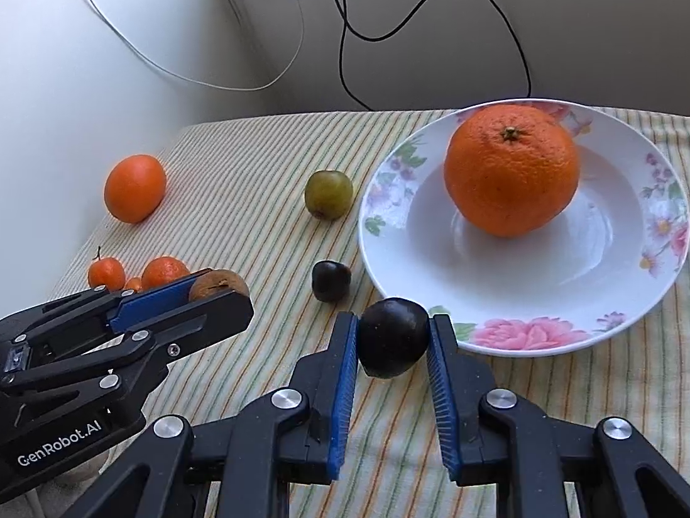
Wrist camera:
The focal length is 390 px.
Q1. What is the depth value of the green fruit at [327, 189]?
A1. around 24.9 cm

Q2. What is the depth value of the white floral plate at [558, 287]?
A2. around 17.6 cm

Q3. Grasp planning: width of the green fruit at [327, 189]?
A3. around 3.2 cm

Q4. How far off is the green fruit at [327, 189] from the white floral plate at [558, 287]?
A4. around 15.3 cm

